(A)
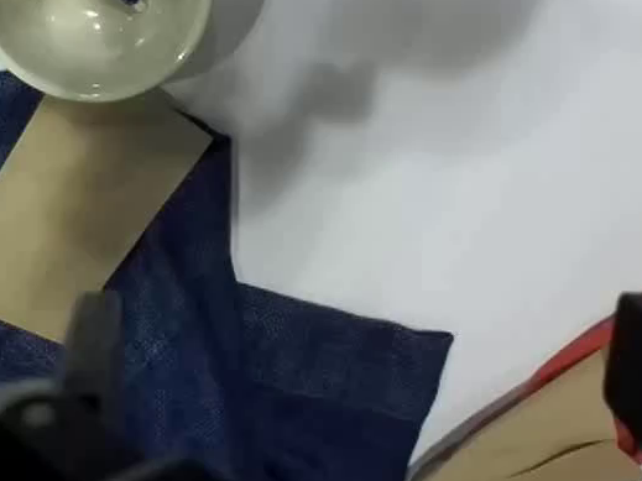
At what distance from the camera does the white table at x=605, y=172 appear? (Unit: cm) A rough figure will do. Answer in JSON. {"estimate_cm": 65}
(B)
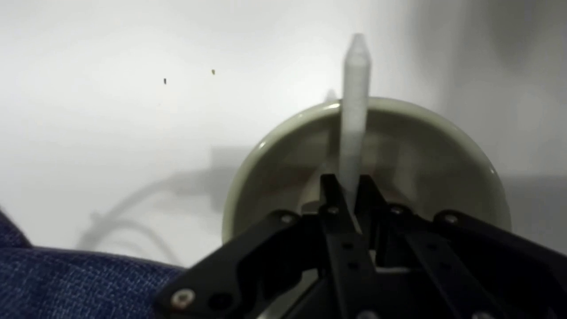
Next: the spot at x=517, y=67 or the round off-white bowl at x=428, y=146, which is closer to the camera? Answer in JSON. {"estimate": "round off-white bowl at x=428, y=146"}
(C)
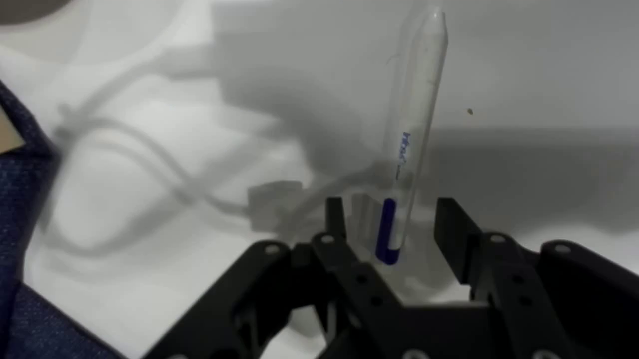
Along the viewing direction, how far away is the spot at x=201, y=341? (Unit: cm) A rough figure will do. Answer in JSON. {"estimate_cm": 8}
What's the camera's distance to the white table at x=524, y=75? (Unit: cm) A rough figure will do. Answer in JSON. {"estimate_cm": 16}
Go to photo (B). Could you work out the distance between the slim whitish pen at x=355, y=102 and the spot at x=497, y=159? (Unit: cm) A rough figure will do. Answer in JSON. {"estimate_cm": 12}
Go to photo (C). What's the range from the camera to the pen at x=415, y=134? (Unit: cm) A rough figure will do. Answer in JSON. {"estimate_cm": 16}
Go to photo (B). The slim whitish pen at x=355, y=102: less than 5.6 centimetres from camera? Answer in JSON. {"estimate": false}
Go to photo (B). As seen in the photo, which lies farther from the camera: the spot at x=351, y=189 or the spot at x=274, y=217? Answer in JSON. {"estimate": "spot at x=351, y=189"}
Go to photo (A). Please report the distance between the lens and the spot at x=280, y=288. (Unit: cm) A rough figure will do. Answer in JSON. {"estimate_cm": 64}
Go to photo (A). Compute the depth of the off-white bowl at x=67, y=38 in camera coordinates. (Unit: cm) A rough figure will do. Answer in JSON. {"estimate_cm": 52}
